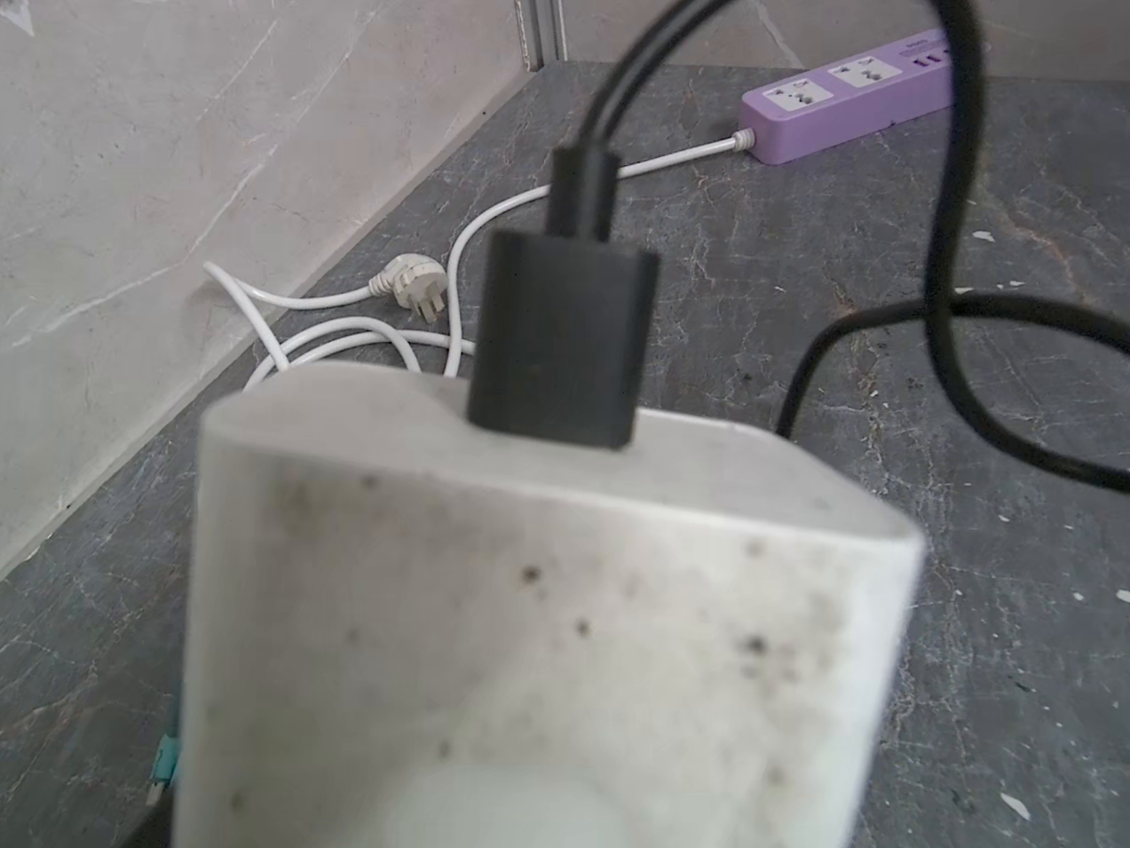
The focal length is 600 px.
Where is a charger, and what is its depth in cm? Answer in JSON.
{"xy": [544, 641], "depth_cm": 4.3}
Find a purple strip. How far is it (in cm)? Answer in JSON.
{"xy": [839, 104], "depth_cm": 39.8}
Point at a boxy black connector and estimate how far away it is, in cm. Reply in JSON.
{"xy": [562, 335], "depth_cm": 5.2}
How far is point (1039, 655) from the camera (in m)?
0.202
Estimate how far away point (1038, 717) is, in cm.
19.1
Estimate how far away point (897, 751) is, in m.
0.193
